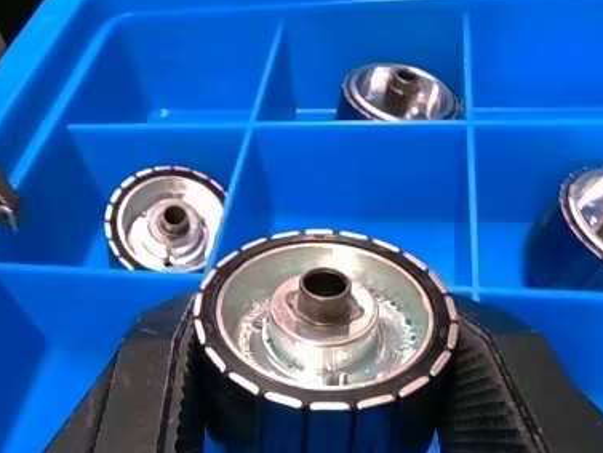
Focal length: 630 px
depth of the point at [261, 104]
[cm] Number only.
17.5

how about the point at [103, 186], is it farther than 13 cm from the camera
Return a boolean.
True

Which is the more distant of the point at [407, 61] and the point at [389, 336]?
point at [407, 61]

